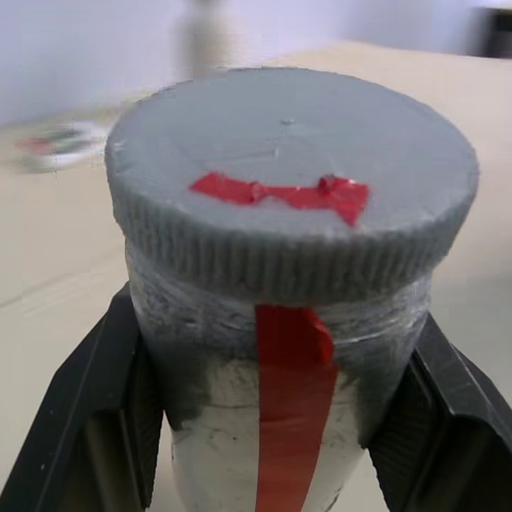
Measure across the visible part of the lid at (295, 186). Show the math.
True size ≈ 4.8 cm
Opposite edges: (110, 186), (476, 186)
Size in pixels = 476 − 110 = 366 px
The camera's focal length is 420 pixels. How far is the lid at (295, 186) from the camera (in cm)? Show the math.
Distance from the camera = focal length × true size ÷ size in pixels = 420 × 4.8 ÷ 366 = 5.5 cm
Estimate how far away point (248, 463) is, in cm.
6.8
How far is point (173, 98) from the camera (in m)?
0.064
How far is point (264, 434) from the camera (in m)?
0.062
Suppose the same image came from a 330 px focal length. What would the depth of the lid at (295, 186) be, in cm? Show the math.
Distance from the camera = focal length × true size ÷ size in pixels = 330 × 4.8 ÷ 366 = 4.3 cm
